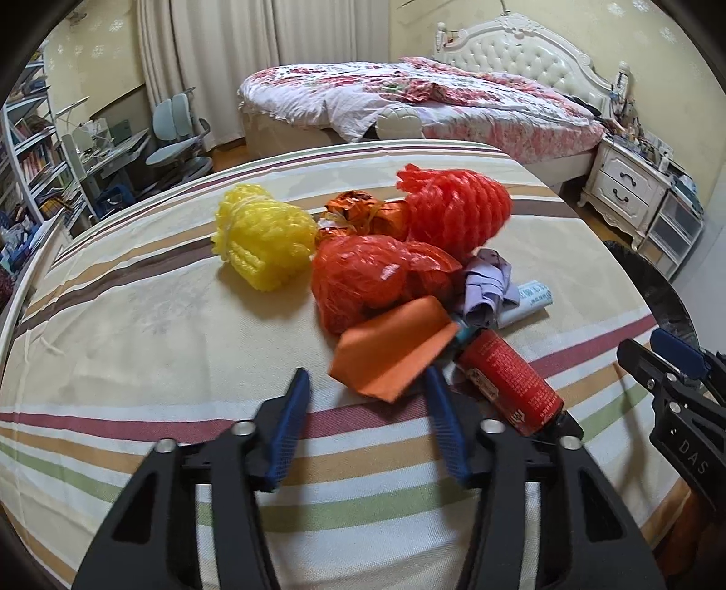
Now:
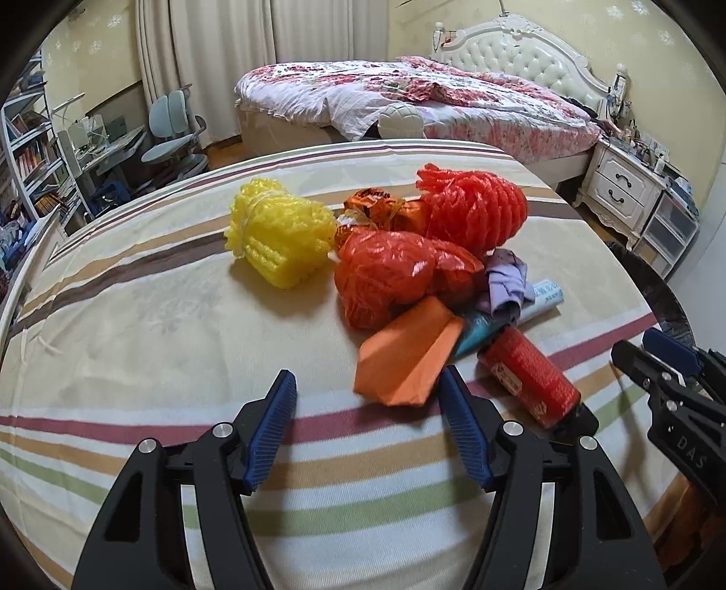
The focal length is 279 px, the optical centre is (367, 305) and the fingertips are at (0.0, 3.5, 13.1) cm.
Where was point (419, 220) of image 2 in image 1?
[398, 221]
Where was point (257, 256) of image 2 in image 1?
[239, 260]
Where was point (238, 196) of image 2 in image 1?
[222, 203]
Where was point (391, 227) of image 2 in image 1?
[370, 229]
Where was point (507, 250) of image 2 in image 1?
[491, 250]
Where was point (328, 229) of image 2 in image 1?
[308, 232]
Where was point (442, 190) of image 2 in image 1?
[420, 191]
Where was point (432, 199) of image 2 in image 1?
[410, 199]
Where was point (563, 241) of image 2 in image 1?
[559, 241]
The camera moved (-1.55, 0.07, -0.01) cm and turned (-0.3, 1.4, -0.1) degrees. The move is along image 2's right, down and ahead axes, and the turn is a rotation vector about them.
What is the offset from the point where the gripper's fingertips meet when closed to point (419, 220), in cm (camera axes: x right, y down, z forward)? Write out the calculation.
Match in image 1: (398, 221)
Lens distortion: small
With the camera's turn undone = (398, 221) rotated by (0.3, -1.4, 0.1) degrees = (391, 220)
Parallax in x = 391 - 419 = -28 px
Pixels from centre = 391 - 367 = 24 px
Depth = (focal length * move right - pixels from centre * move ahead) / parallax = (279 * (-1.55) - 24 * (-0.01)) / (-28) = (-432.45 - (-0.24)) / (-28) = -432.21 / (-28) = 15.4 cm
Right of the camera: about 3.0 cm
Down from the camera: about -4.9 cm
From the fingertips = (right, down, depth) - fingertips = (3.0, -4.9, 15.4) - (0.0, 3.5, 13.1) = (3.0, -8.4, 2.3) cm
Would closing now pinch that exact spot? no
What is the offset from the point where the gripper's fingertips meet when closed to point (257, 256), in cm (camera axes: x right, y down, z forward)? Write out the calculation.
Match in image 1: (239, 260)
Lens distortion: too large to triangulate
Depth by eye: about 14.0 cm
Right of the camera: about -5.9 cm
Down from the camera: about -2.7 cm
From the fingertips = (right, down, depth) - fingertips = (-5.9, -2.7, 14.0) - (0.0, 3.5, 13.1) = (-5.9, -6.2, 0.9) cm
Would closing now pinch that exact spot? no
